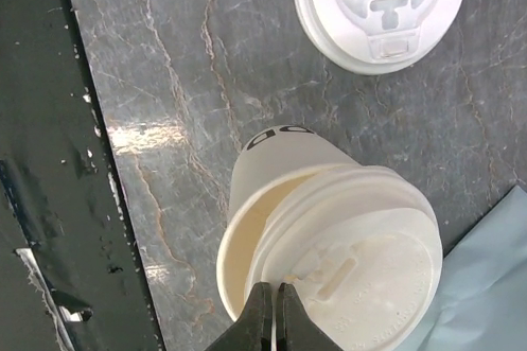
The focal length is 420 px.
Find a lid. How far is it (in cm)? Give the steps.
Pixel: (373, 25)
Opposite edges: (302, 25), (449, 25)
Apparent size = 449 - 302 = 147 px
Physical size: about 7.4 cm
Distance = focal length * physical size / apparent size = 420 * 7.4 / 147 = 21.1 cm
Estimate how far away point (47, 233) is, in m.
0.258
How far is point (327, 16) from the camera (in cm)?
20.2
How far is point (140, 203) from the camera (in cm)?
26.0
